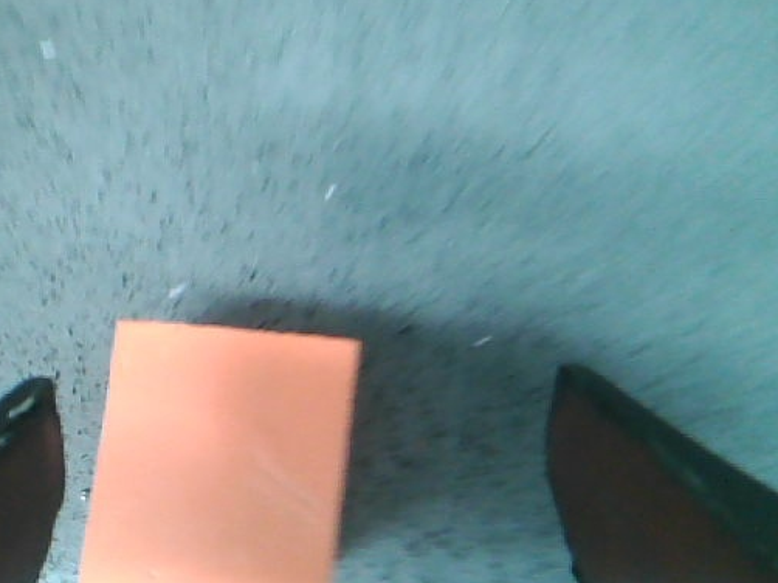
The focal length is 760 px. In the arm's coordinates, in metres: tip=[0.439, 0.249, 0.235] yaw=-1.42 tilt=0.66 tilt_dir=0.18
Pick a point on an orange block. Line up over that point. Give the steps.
Orange block: at (223, 462)
Where the gripper would land: (329, 439)
Gap right in the image ≈ -0.024 m
Gap up in the image ≈ -0.004 m
Image right, in the arm's axes = (cos(yaw), sin(yaw)) = (cos(-1.42), sin(-1.42)) = (0.150, -0.989)
Image up, in the arm's axes = (-sin(yaw), cos(yaw)) = (0.989, 0.150)
Move = gap right * image right + gap up * image up = -0.024 * (0.150, -0.989) + (-0.004) * (0.989, 0.150) = (-0.008, 0.023) m
New position = tip + move = (0.439, 0.249) + (-0.008, 0.023) = (0.431, 0.272) m
Length of the move = sqrt((-0.008)^2 + 0.023^2) = 0.024 m
Already lined up (within 0.02 m)? 0.024 >= 0.02, so no
